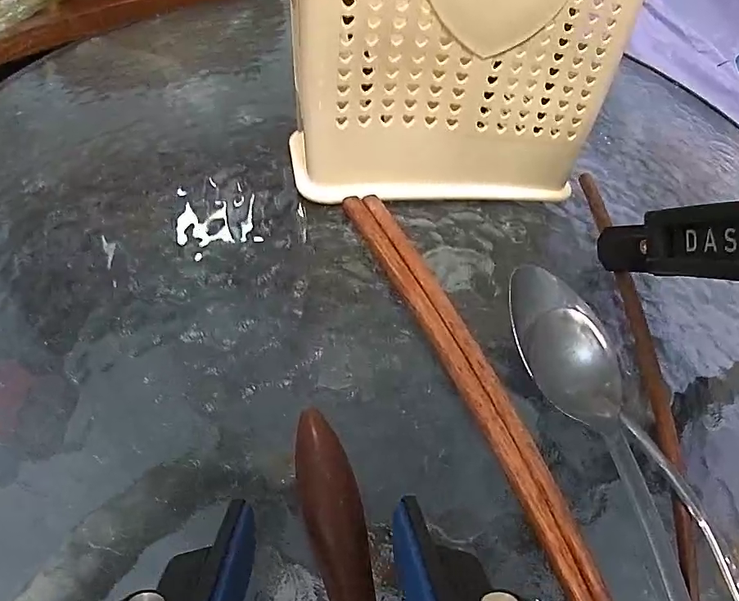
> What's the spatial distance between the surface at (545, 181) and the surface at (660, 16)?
63.4 cm
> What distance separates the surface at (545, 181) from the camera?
22.7 cm
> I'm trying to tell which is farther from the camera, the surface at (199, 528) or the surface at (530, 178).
the surface at (530, 178)
